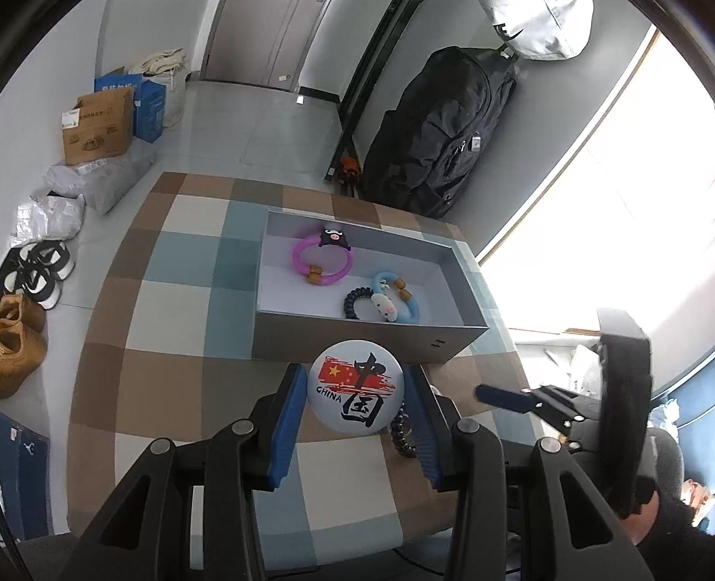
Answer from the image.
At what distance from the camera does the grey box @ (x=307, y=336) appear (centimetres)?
Close to 17.7 centimetres.
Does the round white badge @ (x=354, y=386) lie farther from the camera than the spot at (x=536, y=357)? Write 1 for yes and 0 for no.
0
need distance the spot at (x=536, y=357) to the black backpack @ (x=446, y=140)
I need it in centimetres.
Around 102.5 centimetres, point to point.
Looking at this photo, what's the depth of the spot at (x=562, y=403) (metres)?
Looks like 0.178 metres.
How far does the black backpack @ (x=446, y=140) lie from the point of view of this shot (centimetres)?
Depth: 46.5 centimetres.
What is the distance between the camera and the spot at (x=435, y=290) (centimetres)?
Estimated at 28.9 centimetres.
